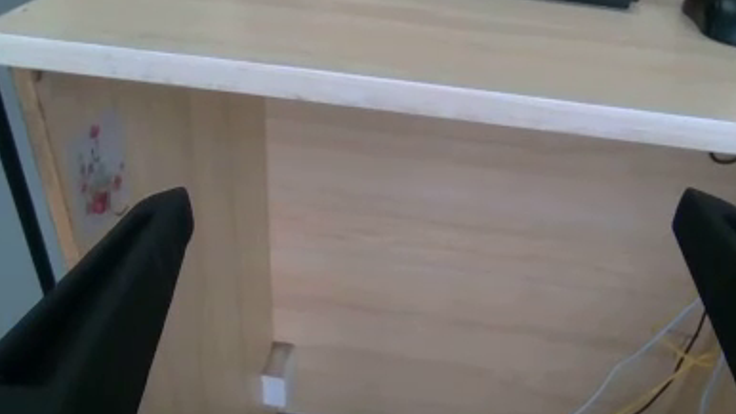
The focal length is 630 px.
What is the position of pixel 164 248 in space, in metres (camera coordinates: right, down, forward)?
(-0.038, 0.008, 0.118)

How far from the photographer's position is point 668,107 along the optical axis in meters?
0.331

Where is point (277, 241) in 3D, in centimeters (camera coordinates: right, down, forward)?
(-14.7, 5.6, 99.4)

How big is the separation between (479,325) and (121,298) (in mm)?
999

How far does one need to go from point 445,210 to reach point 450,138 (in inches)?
4.78

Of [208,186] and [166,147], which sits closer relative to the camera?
[166,147]

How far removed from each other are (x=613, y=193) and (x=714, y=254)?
81.0 cm

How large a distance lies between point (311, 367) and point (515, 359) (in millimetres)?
377

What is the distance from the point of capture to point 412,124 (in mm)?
853

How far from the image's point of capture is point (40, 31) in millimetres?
356

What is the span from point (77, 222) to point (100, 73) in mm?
160

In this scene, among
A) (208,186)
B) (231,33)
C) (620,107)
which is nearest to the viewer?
(620,107)

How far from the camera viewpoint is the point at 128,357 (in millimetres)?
100

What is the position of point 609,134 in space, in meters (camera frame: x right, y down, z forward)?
(0.127, -0.038, 0.327)

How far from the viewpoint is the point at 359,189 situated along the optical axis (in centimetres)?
91.9

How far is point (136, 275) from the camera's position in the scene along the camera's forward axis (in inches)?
4.07

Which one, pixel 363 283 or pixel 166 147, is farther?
pixel 363 283

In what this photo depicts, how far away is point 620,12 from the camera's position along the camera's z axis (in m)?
0.478

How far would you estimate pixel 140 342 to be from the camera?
0.105 m

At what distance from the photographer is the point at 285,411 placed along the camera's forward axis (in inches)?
48.61

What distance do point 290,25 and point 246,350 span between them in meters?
0.684

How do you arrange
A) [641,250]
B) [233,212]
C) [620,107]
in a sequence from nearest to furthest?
[620,107] < [233,212] < [641,250]

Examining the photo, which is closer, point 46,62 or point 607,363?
point 46,62
